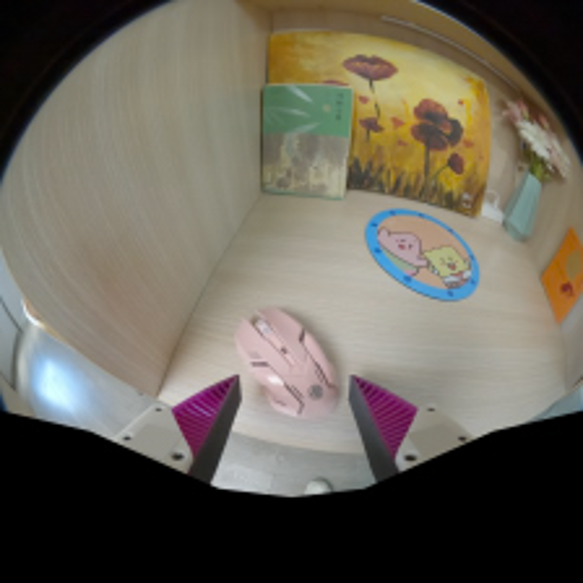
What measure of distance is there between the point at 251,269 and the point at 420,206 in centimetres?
37.1

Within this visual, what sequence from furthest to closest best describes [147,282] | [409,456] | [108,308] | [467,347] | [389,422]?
[467,347]
[147,282]
[108,308]
[389,422]
[409,456]

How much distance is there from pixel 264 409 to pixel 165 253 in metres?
0.179

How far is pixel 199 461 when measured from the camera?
6.4cm

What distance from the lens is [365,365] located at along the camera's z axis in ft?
0.701

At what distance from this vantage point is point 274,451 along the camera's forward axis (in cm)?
72.1

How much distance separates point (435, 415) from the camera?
83mm

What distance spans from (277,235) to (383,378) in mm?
254

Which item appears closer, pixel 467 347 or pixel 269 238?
pixel 467 347

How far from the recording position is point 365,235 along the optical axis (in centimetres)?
34.0

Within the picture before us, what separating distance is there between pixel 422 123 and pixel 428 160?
0.083 metres

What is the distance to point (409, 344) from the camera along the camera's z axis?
0.223m

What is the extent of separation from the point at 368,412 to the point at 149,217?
22.3 centimetres

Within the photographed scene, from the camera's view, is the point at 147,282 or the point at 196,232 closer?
the point at 147,282

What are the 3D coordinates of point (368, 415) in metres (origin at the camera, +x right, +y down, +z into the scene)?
(0.040, 0.065, 0.101)

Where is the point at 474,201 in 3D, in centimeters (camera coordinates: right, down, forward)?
(41.8, -20.3, 35.7)

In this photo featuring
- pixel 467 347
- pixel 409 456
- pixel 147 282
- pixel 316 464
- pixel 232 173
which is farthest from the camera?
pixel 316 464

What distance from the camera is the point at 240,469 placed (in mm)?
664

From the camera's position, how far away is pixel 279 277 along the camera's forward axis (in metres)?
0.292

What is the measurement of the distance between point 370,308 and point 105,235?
27.5cm

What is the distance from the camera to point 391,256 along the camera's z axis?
309 mm

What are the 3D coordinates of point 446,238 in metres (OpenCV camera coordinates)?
(0.281, -0.096, 0.337)

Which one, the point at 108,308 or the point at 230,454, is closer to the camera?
the point at 108,308
